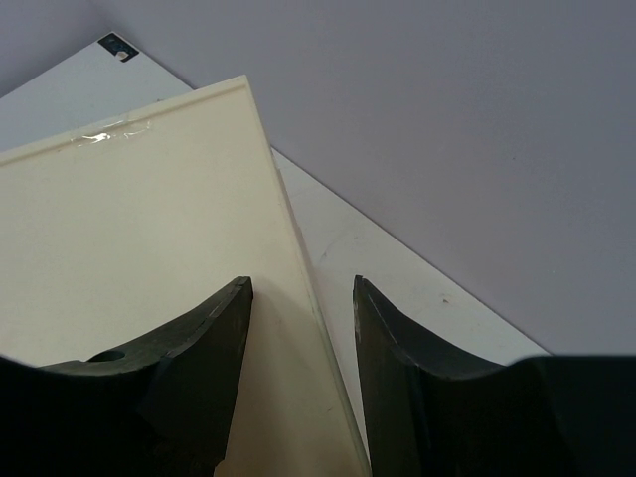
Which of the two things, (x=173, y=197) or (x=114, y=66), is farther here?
(x=114, y=66)

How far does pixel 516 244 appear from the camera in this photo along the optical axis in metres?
0.289

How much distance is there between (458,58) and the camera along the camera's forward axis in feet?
0.722

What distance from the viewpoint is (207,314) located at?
103mm

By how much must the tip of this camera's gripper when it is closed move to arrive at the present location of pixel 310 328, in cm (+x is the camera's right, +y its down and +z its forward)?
(0.3, 1.4, -0.8)

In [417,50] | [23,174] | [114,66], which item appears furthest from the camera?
[114,66]

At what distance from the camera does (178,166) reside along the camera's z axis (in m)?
0.184

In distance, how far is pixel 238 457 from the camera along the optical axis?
123 millimetres

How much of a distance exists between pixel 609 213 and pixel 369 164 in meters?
0.202

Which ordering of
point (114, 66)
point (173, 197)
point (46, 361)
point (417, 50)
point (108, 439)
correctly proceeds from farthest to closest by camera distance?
point (114, 66) > point (417, 50) > point (173, 197) > point (46, 361) > point (108, 439)

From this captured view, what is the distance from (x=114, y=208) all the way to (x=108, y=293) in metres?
0.043

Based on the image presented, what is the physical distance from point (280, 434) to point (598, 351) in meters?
0.286

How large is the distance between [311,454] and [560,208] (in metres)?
0.208

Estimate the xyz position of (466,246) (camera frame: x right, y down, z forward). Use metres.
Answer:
(0.130, 0.002, 0.340)

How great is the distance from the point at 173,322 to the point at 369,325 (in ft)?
0.165

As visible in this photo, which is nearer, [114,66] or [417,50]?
[417,50]

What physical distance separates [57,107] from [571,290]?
29.72 inches

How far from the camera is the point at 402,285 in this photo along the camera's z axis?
1.308 ft

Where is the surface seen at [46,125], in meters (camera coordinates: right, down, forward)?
(-0.434, -0.189, 0.614)

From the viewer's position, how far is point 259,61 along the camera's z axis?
0.396 meters

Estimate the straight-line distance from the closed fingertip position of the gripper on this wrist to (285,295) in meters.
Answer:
0.007

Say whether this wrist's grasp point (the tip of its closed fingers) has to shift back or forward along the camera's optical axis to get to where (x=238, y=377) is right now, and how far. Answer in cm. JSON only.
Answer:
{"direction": "back", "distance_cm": 2.5}

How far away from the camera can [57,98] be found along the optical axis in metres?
0.647

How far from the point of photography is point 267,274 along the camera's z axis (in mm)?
153

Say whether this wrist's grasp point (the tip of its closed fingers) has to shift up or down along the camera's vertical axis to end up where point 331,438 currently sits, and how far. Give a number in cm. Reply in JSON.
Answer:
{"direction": "down", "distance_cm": 4.6}

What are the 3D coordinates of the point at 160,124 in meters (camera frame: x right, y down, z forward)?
(-0.082, -0.062, 0.200)

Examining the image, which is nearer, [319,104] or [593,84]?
[593,84]
